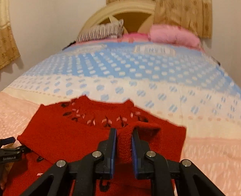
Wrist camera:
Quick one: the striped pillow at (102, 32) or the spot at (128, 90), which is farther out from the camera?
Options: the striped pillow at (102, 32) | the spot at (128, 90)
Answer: the striped pillow at (102, 32)
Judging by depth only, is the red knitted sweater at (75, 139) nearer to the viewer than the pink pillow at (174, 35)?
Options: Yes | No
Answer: Yes
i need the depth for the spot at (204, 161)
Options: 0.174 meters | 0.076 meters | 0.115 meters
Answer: 0.174 meters
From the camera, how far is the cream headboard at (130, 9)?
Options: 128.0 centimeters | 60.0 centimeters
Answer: 128.0 centimeters
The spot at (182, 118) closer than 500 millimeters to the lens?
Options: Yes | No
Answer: Yes
